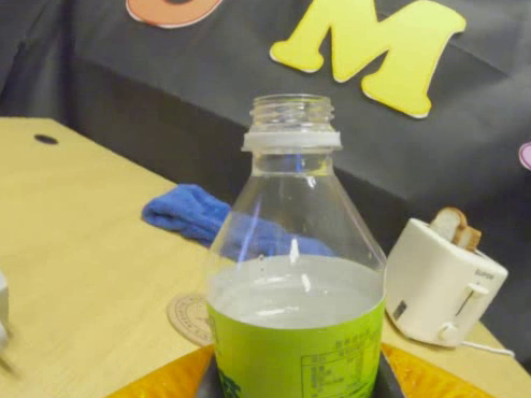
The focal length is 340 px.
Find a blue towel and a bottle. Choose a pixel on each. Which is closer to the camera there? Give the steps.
Blue towel: at (188, 213), depth ≈ 46.5 cm
Bottle: at (298, 261), depth ≈ 9.2 cm
Compare the depths: 9.2 < 46.5
Answer: bottle
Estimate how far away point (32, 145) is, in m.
0.56
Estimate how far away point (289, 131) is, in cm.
9.8
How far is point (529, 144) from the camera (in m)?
0.61
